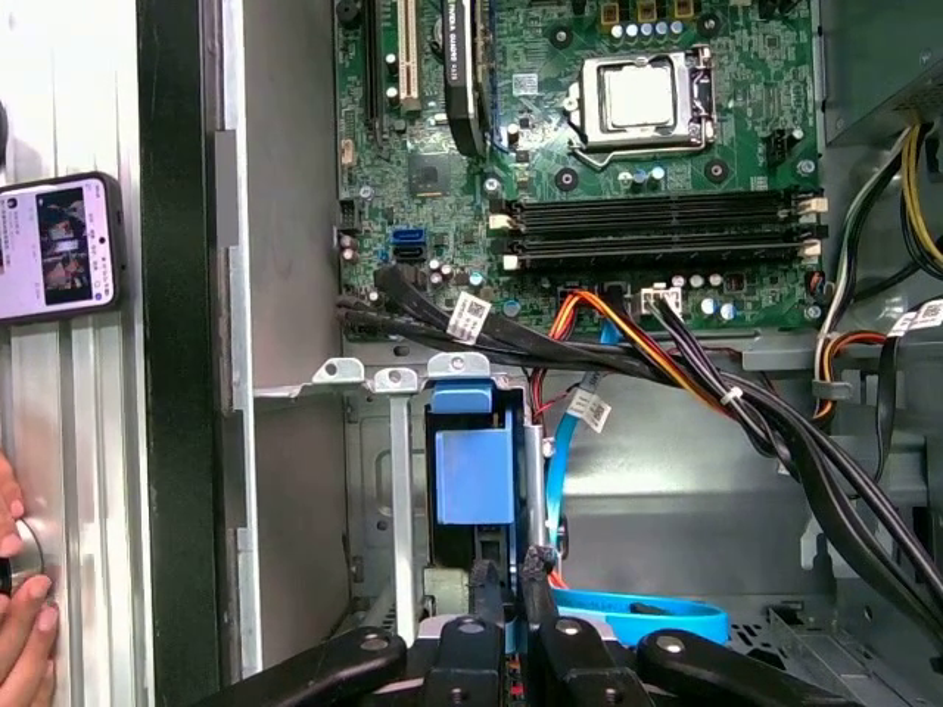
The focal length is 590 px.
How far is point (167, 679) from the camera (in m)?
0.15
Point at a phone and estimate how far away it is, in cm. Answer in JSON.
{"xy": [59, 243], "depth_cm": 32.8}
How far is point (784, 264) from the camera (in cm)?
28.9
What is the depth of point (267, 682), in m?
0.09
